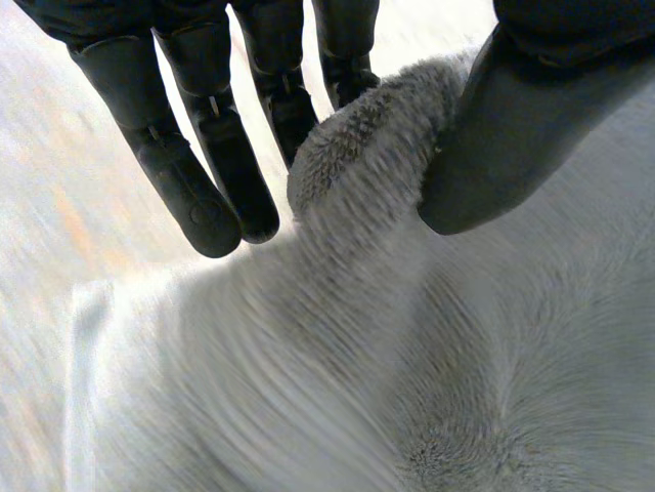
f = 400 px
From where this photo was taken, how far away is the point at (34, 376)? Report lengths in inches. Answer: 19.3 inches
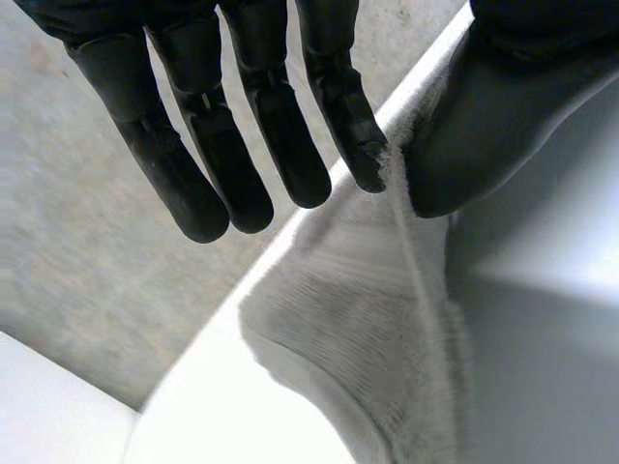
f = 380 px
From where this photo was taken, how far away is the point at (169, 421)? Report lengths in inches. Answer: 16.7 inches
